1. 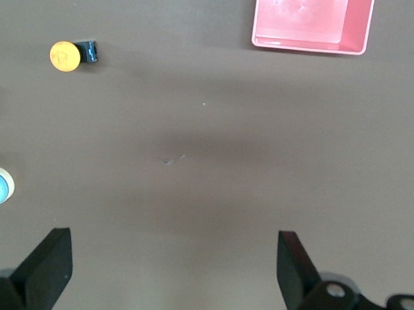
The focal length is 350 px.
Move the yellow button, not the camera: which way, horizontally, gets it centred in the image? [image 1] right
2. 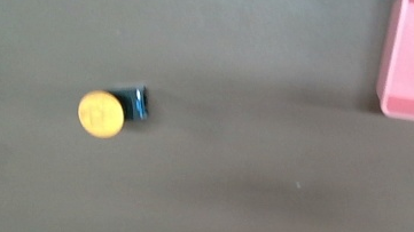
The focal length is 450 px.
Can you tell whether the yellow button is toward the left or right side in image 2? left
